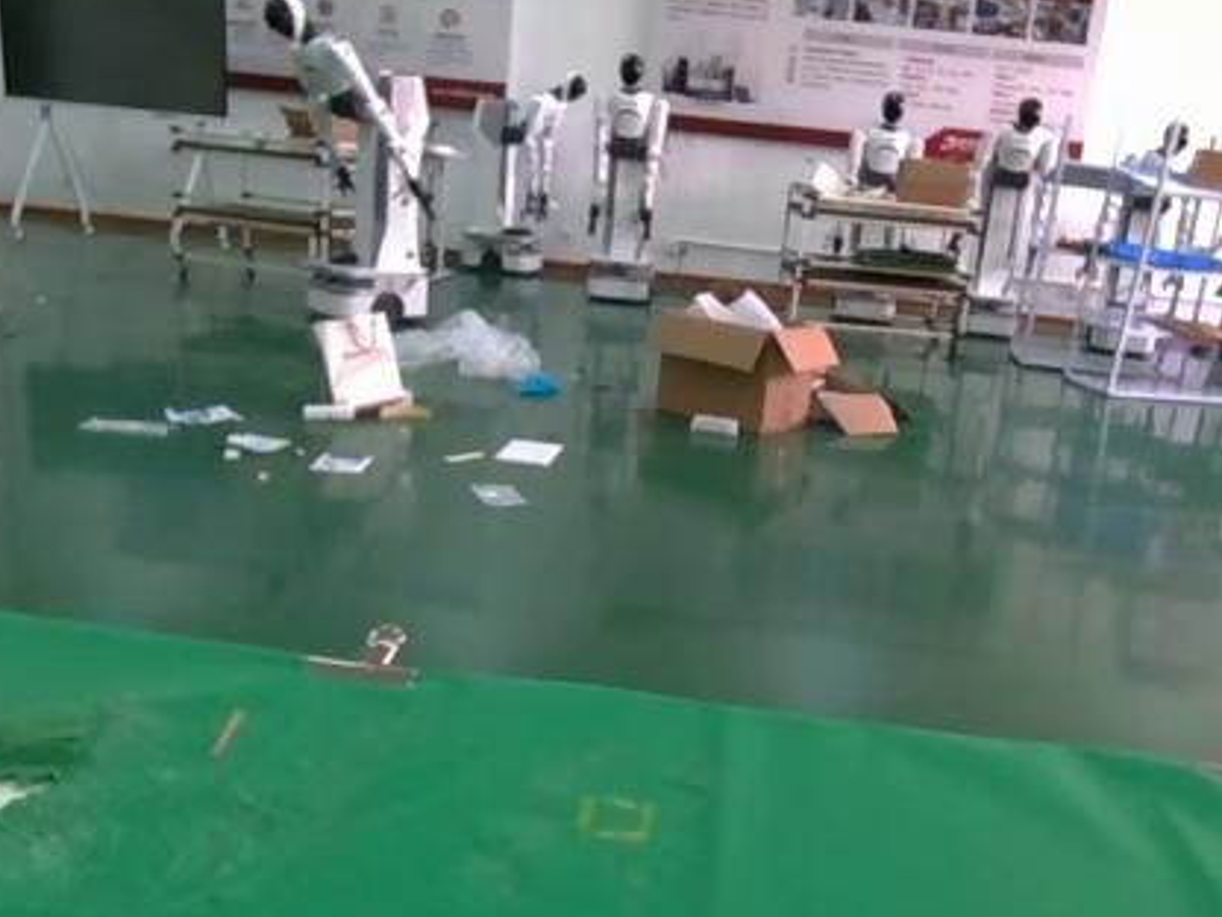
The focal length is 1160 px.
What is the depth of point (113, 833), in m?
0.57
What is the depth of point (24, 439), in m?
3.44
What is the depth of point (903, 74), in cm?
679.9
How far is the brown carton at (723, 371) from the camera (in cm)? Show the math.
Physical span ~ 56.2 cm
Edges: (663, 364), (812, 383)
Apparent span = sqrt((812 - 663)**2 + (383 - 364)**2) = 150 px
Depth = focal length * physical span / apparent span = 1160 * 56.2 / 150 = 434.6 cm
